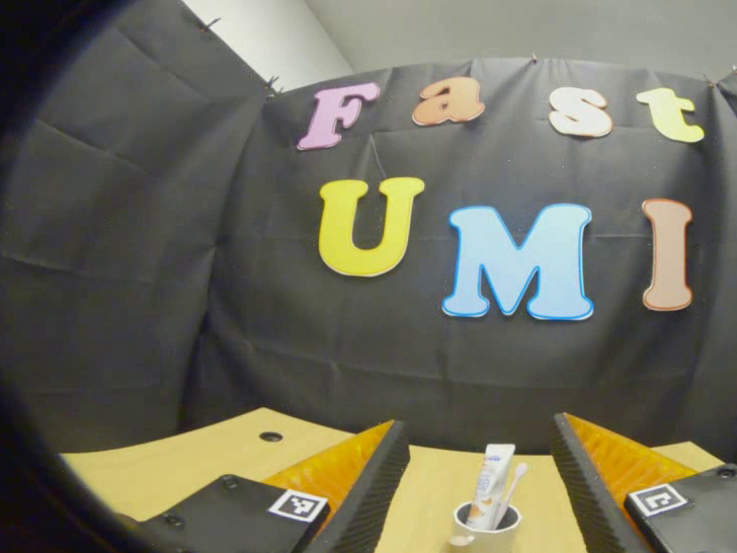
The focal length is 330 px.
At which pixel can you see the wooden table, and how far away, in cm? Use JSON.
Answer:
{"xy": [427, 499], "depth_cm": 44.0}

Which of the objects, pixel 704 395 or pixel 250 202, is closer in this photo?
pixel 704 395

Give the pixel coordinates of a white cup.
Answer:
(485, 542)

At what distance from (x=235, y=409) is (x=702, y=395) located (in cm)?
140.2

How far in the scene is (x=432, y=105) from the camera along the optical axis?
0.840 metres

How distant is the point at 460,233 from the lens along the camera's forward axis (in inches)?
29.16

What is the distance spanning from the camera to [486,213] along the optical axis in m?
0.718

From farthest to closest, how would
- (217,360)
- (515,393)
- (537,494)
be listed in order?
1. (217,360)
2. (515,393)
3. (537,494)

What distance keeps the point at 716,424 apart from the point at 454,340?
2.543 ft

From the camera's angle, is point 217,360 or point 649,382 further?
point 217,360

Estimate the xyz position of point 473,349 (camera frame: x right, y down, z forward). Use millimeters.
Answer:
(232, 193, 693)

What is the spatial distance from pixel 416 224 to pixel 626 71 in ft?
3.098

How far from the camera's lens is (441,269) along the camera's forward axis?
2.481ft

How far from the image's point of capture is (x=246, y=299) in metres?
0.979

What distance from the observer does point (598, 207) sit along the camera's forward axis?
24.09 inches

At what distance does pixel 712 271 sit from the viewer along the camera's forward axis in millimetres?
463

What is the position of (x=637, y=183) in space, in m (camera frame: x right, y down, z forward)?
(0.657, -0.280, 0.578)

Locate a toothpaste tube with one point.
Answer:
[496,476]

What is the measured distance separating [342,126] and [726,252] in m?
1.222

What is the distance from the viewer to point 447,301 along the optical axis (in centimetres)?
73.2
